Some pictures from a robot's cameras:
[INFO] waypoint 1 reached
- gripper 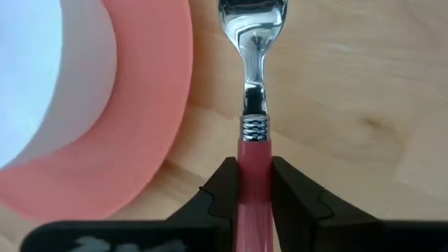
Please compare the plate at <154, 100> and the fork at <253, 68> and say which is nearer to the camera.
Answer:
the fork
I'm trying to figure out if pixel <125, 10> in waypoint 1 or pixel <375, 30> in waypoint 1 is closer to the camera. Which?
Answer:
pixel <375, 30> in waypoint 1
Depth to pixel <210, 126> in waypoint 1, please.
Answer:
roughly 0.169 m
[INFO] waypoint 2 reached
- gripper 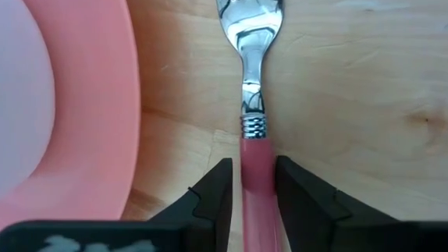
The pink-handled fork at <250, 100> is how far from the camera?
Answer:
roughly 0.092 m
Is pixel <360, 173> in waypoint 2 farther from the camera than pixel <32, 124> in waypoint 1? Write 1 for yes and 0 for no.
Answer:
0
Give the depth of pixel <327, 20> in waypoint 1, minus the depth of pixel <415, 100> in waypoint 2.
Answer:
0.068 m
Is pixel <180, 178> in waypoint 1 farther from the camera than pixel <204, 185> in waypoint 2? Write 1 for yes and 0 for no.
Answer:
1
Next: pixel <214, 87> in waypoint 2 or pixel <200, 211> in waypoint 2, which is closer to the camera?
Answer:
pixel <200, 211> in waypoint 2
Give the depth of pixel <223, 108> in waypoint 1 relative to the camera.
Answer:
roughly 0.166 m
